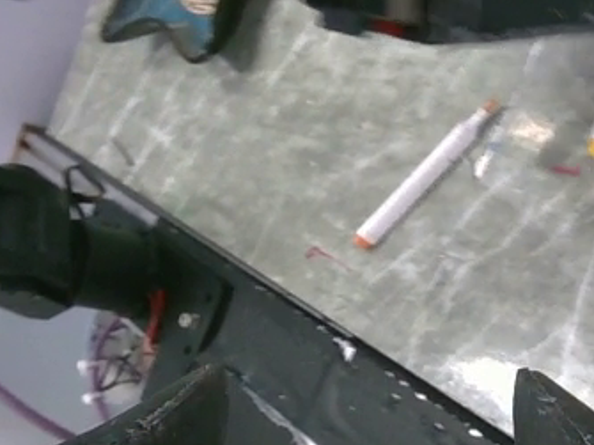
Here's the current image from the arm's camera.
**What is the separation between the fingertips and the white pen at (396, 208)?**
26.1 centimeters

